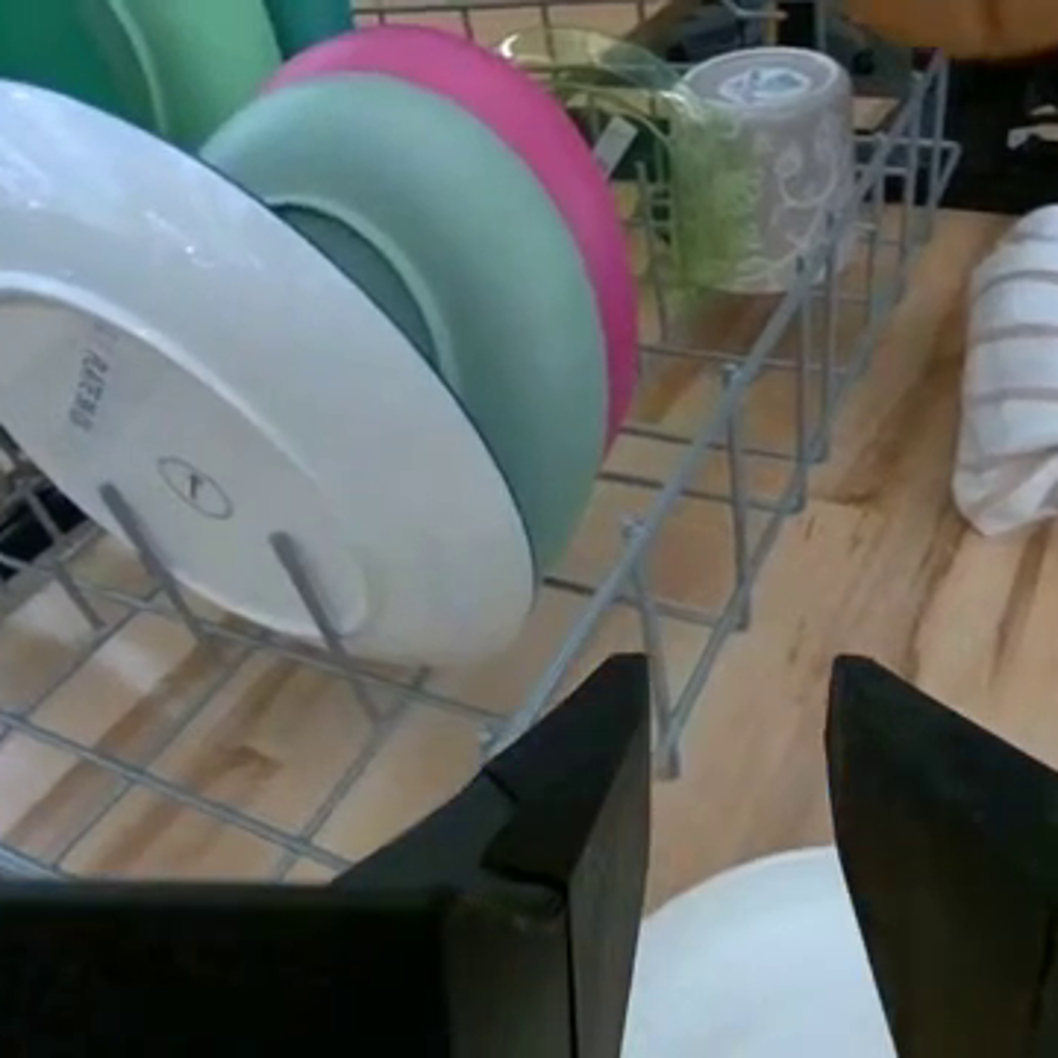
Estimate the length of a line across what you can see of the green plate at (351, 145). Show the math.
Physical size ~ 14.0 cm
Opposite edges: (301, 84), (601, 447)
Size in the image = sqrt((601 - 301)**2 + (447 - 84)**2) = 471 px
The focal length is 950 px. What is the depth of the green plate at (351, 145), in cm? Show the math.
Depth = focal length * physical size / size in the image = 950 * 14.0 / 471 = 28.2 cm
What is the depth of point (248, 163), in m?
0.27
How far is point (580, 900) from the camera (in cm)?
6.5
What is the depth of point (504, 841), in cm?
6.4
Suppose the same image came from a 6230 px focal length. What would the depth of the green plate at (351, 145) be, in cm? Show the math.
Depth = focal length * physical size / size in the image = 6230 * 14.0 / 471 = 185.2 cm
